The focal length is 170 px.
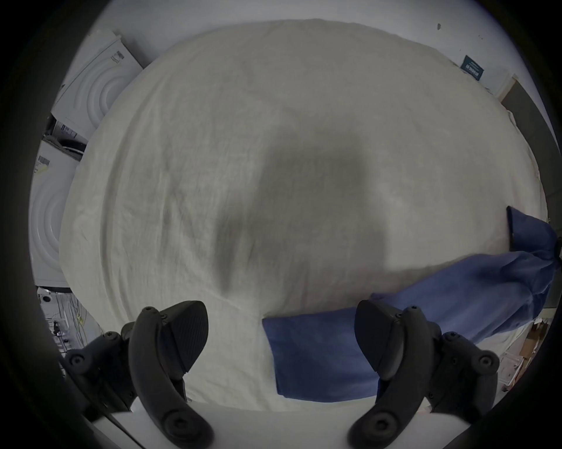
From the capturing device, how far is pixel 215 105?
0.568ft

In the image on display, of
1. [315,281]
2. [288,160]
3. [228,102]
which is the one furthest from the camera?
[228,102]

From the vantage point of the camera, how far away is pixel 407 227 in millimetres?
122

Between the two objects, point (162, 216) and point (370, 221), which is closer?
point (370, 221)

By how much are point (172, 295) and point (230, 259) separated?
79 mm

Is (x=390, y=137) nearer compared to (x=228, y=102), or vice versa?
(x=390, y=137)

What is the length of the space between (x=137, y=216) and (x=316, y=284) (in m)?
0.219

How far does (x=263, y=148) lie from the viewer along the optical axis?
150 millimetres

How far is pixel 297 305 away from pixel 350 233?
0.237 ft

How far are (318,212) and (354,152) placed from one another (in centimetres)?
7.1

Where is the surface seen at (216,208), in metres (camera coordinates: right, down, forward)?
(-0.060, -0.015, 0.144)

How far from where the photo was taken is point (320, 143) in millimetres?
145

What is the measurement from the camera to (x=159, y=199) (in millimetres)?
155

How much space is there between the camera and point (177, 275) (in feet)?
0.450

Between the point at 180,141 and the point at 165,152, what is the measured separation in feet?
0.084

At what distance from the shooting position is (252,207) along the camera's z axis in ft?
0.461

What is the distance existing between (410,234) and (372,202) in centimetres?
4.7

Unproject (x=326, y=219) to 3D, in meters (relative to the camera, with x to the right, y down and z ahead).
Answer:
(0.036, -0.004, 0.132)

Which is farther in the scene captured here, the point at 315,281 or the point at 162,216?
the point at 162,216

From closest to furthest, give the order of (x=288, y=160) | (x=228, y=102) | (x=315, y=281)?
(x=315, y=281), (x=288, y=160), (x=228, y=102)

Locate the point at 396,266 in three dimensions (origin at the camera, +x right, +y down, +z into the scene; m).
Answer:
(0.099, 0.035, 0.118)

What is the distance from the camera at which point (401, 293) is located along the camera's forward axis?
10.8 centimetres

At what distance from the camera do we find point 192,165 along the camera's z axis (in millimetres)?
157
